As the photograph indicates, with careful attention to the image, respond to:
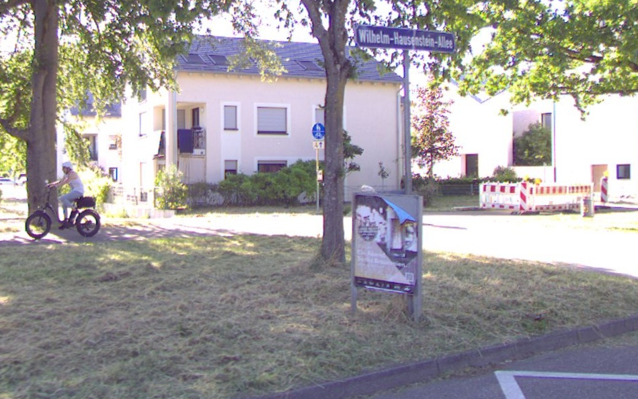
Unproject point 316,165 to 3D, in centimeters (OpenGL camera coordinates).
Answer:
(-19, 165, -3456)

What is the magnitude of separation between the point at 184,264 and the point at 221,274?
1.31m

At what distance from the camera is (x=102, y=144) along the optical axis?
2266 inches

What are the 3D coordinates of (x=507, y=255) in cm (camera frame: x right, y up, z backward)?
(312, -90, -1233)

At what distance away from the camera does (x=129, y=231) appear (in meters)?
15.2

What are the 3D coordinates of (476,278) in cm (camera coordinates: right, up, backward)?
(186, -92, -876)

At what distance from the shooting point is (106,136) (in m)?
57.7

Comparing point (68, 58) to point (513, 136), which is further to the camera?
point (513, 136)

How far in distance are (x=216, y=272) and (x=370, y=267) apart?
2.34m

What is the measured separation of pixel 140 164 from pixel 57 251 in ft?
96.9

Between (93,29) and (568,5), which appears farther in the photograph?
(568,5)

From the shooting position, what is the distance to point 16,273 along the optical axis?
7989 millimetres

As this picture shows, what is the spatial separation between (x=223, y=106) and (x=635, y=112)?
95.7 feet

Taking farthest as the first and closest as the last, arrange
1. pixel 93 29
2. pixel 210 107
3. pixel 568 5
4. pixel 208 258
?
1. pixel 210 107
2. pixel 568 5
3. pixel 93 29
4. pixel 208 258

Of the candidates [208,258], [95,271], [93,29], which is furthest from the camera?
[93,29]

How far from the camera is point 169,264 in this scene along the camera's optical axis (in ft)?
30.0

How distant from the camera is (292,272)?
27.8 ft

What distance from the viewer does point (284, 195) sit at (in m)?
33.8

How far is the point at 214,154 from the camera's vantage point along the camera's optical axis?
115 ft

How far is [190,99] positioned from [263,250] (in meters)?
25.7

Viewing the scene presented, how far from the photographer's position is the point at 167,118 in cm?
3396

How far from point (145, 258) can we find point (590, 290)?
227 inches
